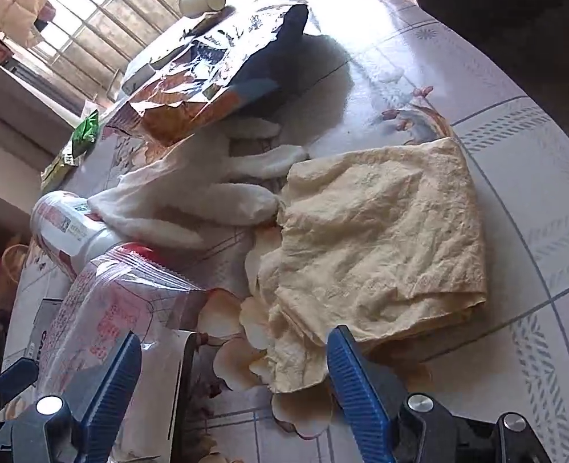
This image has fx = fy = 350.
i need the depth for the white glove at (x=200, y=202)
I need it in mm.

227 mm.

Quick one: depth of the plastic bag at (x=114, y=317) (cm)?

15.6 cm.

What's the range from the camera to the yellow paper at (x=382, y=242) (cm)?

14.5 cm.

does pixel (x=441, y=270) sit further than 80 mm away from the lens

Yes.

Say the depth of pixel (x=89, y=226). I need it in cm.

21.7 cm.

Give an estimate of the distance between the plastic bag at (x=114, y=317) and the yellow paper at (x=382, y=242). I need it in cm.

13.1 cm.

